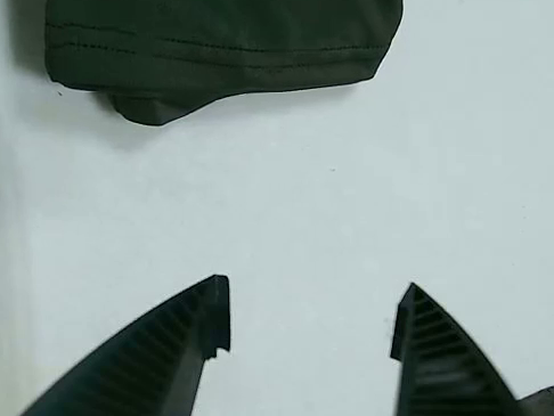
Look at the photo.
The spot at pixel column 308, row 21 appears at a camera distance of 23 centimetres.
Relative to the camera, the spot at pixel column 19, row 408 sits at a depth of 20 centimetres.
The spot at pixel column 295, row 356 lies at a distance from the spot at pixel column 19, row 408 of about 13 centimetres.
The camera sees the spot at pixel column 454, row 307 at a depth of 32 centimetres.
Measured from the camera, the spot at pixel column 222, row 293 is 13 centimetres away.
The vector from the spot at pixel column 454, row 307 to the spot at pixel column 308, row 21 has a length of 19 centimetres.
